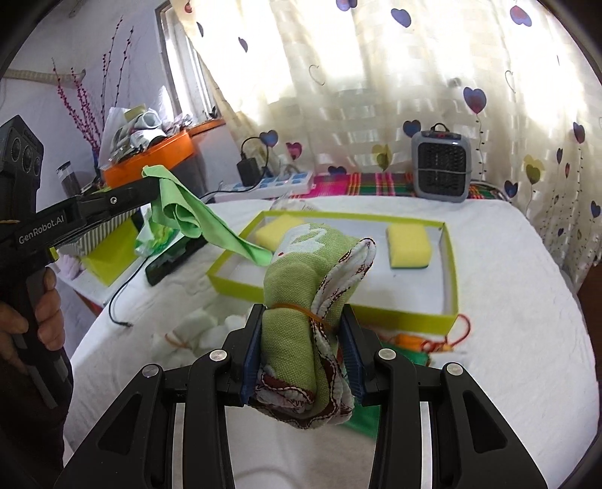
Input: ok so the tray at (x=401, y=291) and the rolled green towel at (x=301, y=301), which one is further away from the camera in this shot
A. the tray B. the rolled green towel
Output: A. the tray
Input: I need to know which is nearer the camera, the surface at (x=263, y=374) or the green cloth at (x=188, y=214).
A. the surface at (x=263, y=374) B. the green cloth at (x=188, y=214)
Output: A. the surface at (x=263, y=374)
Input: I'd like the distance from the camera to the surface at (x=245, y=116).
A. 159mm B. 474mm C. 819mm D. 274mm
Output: B. 474mm
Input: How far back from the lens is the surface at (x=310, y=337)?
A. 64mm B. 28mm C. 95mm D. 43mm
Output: C. 95mm
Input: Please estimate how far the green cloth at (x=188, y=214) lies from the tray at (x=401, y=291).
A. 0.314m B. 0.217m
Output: B. 0.217m
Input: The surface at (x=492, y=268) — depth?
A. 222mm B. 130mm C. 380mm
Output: A. 222mm
